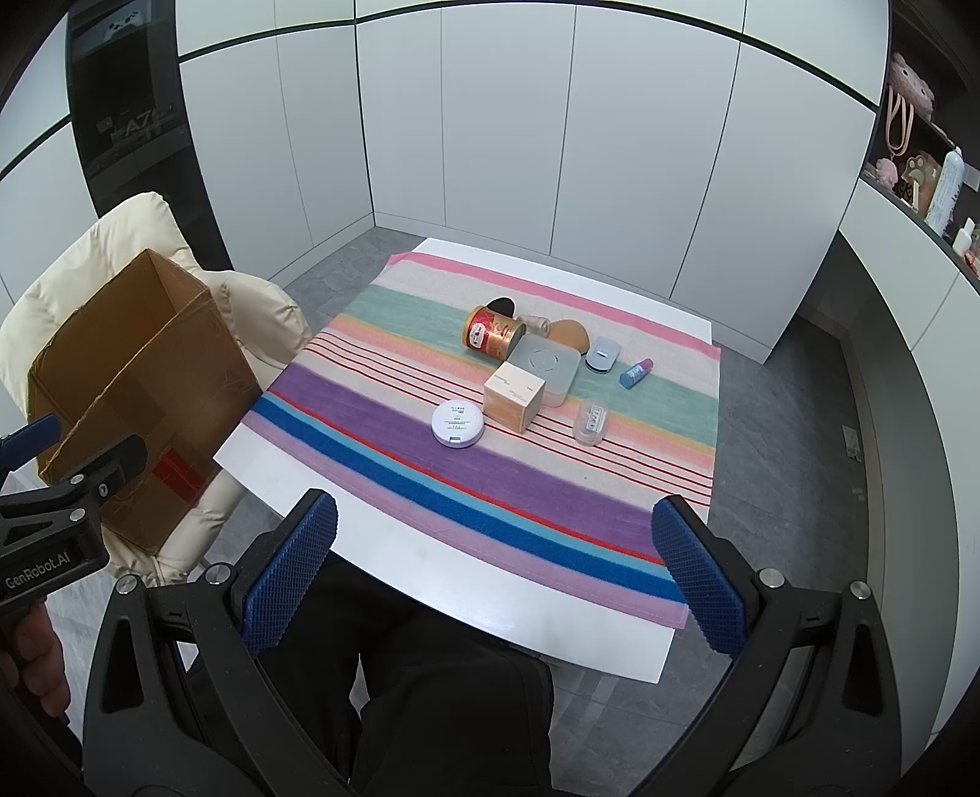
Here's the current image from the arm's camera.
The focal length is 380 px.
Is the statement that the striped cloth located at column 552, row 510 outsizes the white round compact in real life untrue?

no

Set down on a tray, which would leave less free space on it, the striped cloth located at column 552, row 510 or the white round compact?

the striped cloth

